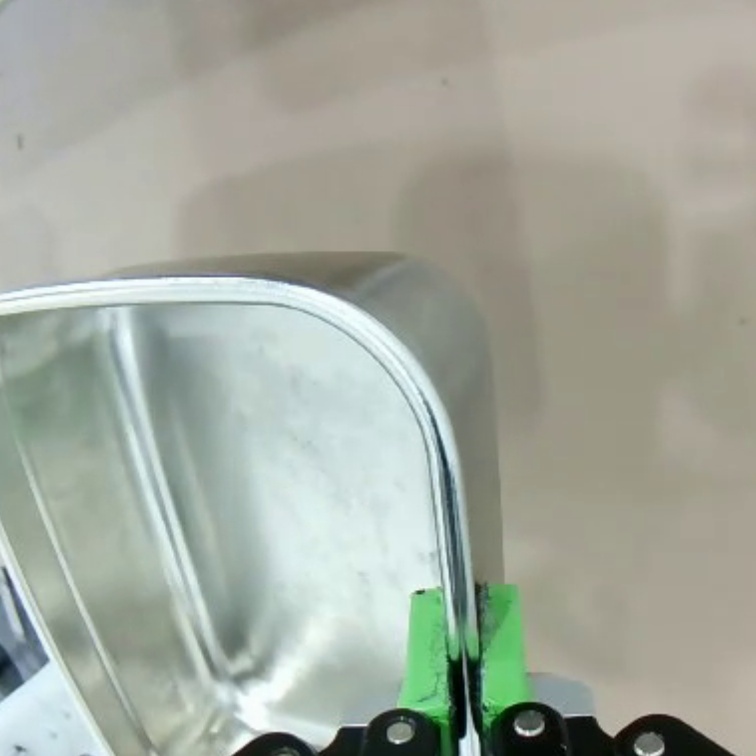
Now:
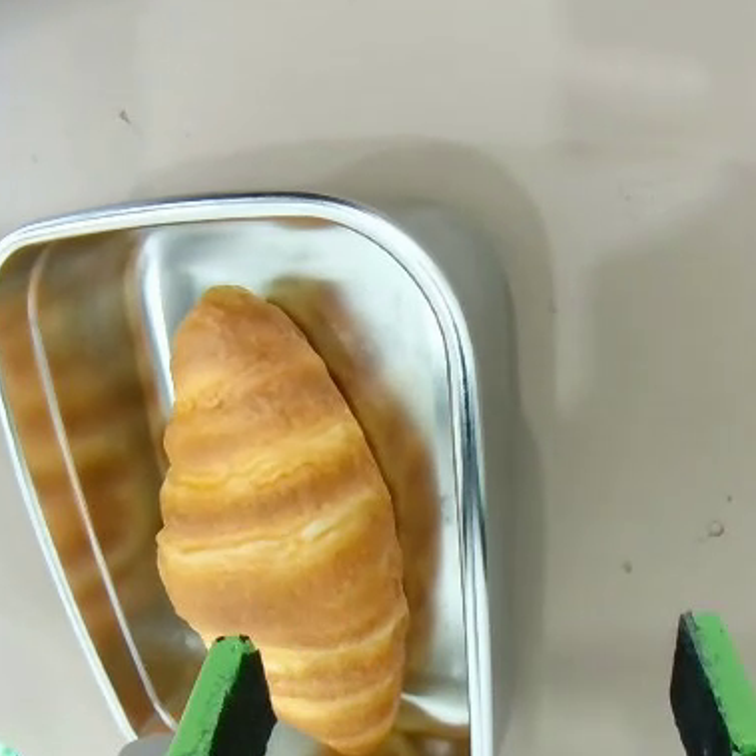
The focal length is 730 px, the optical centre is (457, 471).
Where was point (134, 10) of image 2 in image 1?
[452, 24]
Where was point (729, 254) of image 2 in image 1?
out of view
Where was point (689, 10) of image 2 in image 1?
[743, 34]
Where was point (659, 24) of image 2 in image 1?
[730, 41]
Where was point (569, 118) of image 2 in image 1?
[693, 85]
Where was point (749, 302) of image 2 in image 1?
out of view
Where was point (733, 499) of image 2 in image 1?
out of view
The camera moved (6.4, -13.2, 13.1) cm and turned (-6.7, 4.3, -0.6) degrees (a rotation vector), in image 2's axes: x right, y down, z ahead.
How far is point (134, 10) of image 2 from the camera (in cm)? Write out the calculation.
Match in image 1: (452, 24)
Lens distortion: too large to triangulate
Depth ~ 15.4 cm
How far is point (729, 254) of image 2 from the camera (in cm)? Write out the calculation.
Match in image 1: out of view, so can't triangulate
Depth ~ 14.4 cm
